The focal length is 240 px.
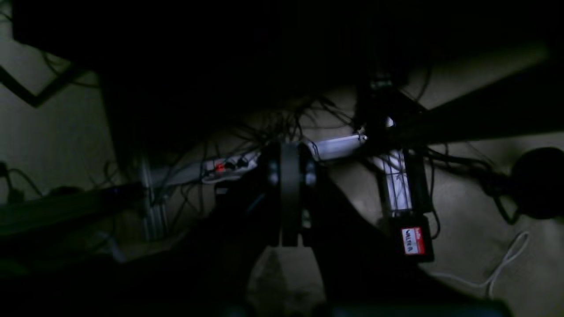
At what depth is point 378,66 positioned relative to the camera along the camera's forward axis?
0.388 metres

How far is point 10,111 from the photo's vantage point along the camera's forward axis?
43.2 centimetres
